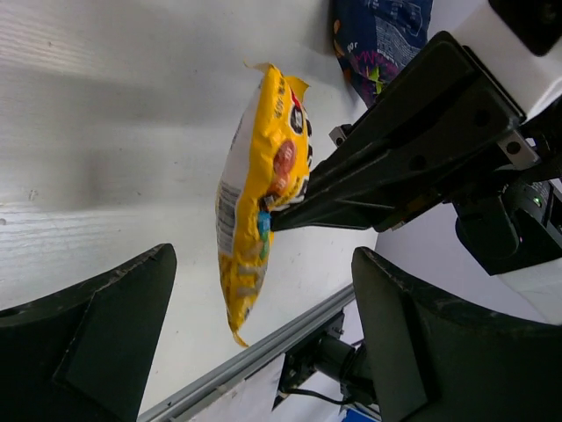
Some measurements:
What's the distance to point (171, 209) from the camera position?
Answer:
271 mm
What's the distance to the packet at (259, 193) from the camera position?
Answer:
141 mm
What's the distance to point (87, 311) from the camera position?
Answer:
82 mm
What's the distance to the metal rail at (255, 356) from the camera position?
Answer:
446 mm
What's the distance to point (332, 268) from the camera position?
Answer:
577 mm
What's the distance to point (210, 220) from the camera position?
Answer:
310 mm
